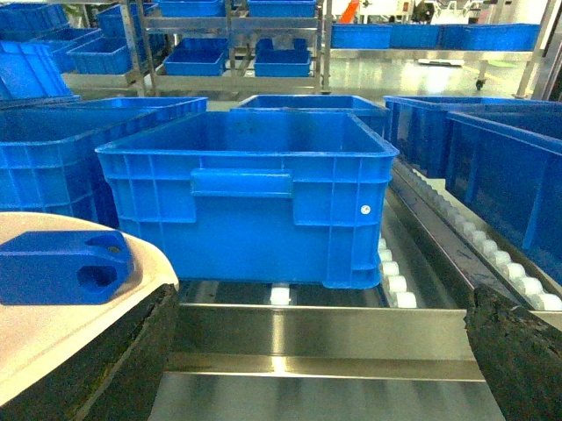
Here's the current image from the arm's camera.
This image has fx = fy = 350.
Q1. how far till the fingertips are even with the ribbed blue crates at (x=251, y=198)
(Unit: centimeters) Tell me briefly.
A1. Approx. 25.7 centimeters.

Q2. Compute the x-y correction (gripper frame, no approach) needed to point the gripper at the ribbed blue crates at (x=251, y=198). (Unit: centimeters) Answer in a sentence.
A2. Shift 5.1 centimeters left and 10.0 centimeters down.

